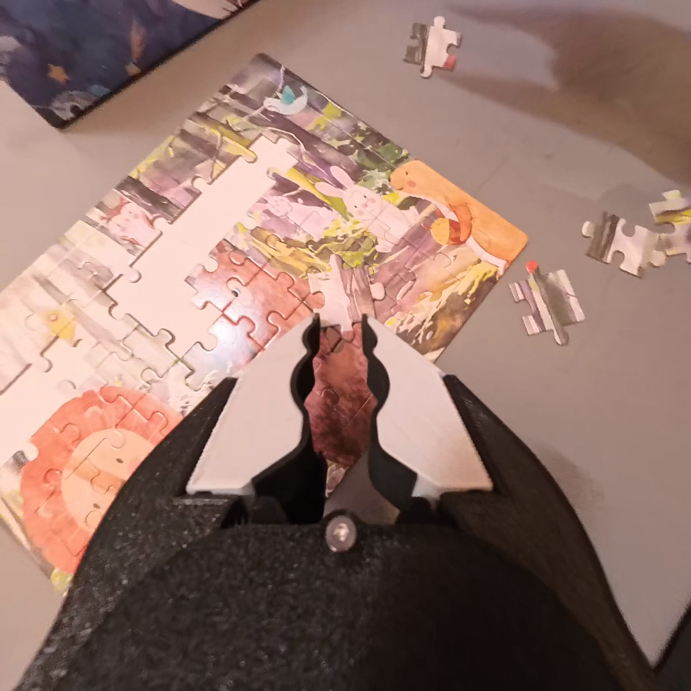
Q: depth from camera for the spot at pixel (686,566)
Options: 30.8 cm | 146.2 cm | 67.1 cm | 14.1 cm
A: 14.1 cm
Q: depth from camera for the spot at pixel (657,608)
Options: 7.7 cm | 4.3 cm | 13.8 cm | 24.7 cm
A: 13.8 cm
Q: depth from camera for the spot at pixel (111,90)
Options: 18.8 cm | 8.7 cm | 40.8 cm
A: 18.8 cm
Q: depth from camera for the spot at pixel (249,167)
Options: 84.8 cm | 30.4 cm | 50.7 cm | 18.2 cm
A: 18.2 cm
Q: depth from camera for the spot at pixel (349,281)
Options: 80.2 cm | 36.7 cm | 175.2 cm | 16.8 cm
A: 16.8 cm
